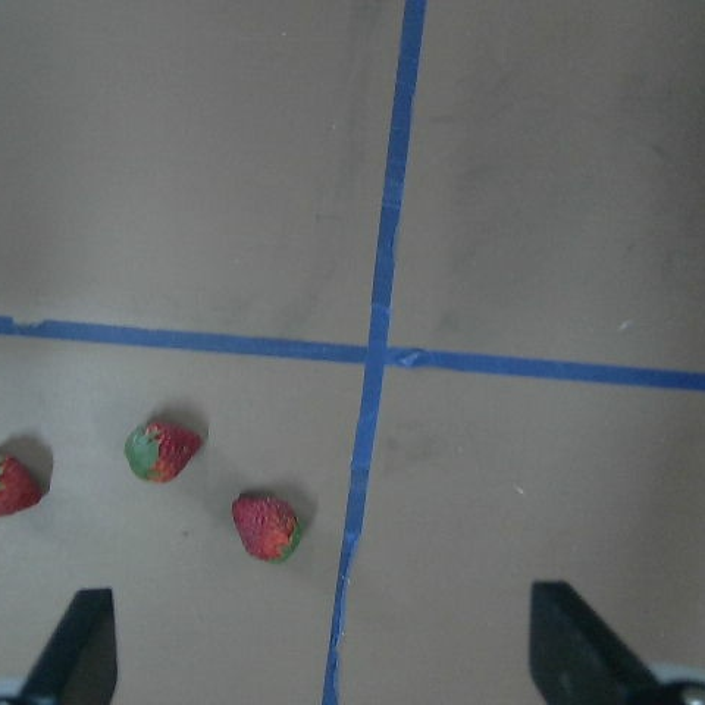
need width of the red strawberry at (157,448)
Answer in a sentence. The span of the red strawberry at (157,448) from edge to edge is 0.030 m.
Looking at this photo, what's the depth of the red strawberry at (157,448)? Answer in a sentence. Seen from the camera, the red strawberry at (157,448) lies at a depth of 0.337 m.
